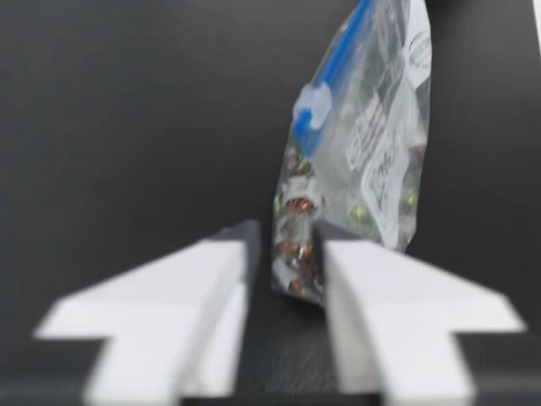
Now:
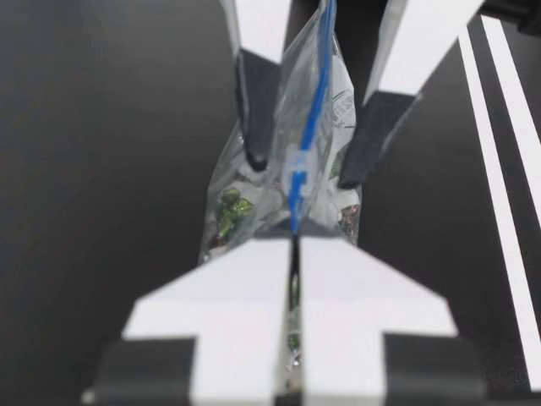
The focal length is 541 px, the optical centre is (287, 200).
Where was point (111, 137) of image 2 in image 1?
[198, 76]
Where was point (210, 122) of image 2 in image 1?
[288, 67]
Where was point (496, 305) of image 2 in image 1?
out of view
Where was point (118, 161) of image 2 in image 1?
[204, 97]
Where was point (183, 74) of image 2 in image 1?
[264, 22]
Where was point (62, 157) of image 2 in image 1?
[154, 92]
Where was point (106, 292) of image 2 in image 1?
[192, 210]
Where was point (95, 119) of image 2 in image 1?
[183, 60]
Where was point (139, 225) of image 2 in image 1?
[221, 155]
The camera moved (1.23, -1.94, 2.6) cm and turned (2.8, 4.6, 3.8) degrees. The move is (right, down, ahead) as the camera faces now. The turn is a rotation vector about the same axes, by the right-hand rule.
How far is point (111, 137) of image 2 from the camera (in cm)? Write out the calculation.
Same point in image 1: (198, 76)
Lens distortion: small
With the camera's turn undone = (198, 76) rotated by (-2.8, -4.6, -3.8) degrees = (147, 109)
Shift in x = 147 - 111 = 36 px
Pixels from centre = 147 - 287 = -140 px
Depth = (focal length * move right - pixels from centre * move ahead) / shift = (541 * 1.23 - (-140) * 2.6) / 36 = (665.43 - (-364)) / 36 = 1029.43 / 36 = 28.6 cm
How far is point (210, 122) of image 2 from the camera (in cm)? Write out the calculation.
Same point in image 1: (288, 67)
Lens distortion: small
With the camera's turn undone = (288, 67) rotated by (-2.8, -4.6, -3.8) degrees = (237, 96)
Shift in x = 237 - 210 = 27 px
Pixels from centre = 237 - 287 = -50 px
Depth = (focal length * move right - pixels from centre * move ahead) / shift = (541 * 1.23 - (-50) * 2.6) / 27 = (665.43 - (-130)) / 27 = 795.43 / 27 = 29.5 cm
